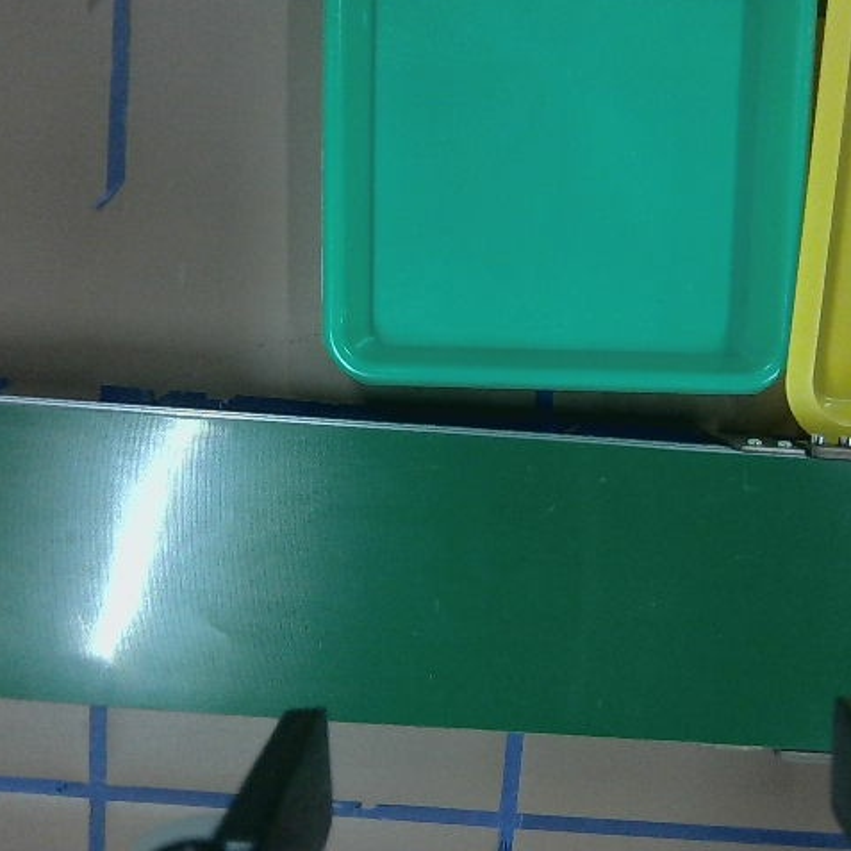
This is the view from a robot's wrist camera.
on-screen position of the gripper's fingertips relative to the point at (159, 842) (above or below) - Above.
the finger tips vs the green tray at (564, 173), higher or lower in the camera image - Lower.
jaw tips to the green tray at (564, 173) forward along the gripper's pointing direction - 0.31 meters.
